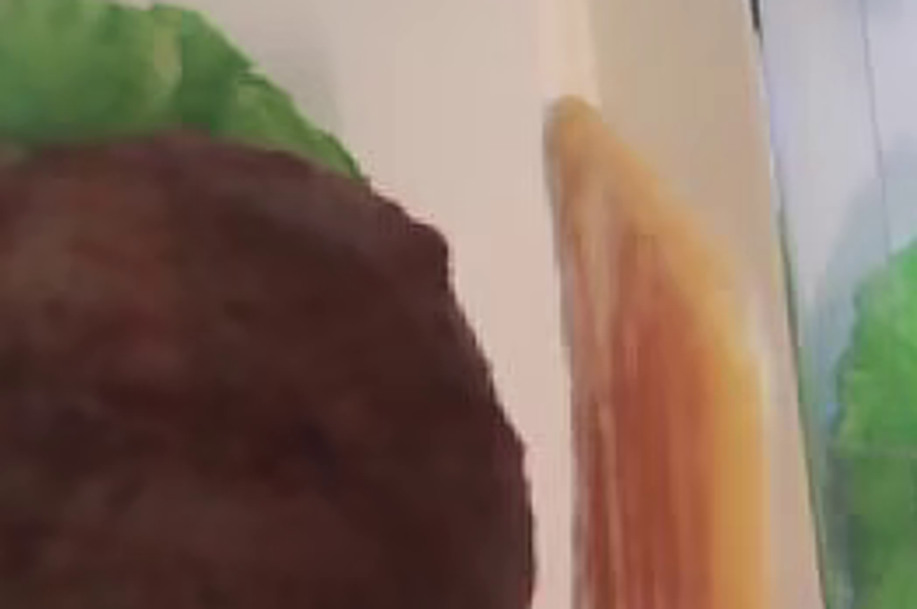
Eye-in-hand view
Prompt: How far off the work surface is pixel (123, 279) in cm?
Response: 4.1 cm

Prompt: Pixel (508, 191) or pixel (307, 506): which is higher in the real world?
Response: pixel (307, 506)

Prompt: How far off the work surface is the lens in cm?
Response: 18.2 cm

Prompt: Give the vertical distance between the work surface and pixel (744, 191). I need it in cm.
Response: 1.9 cm

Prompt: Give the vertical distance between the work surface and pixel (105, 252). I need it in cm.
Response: 4.1 cm

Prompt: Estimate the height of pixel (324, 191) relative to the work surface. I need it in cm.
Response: 4.0 cm

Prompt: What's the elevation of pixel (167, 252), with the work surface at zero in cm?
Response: 4.1 cm

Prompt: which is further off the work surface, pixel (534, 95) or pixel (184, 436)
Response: pixel (184, 436)

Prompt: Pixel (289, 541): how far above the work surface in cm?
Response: 4.3 cm

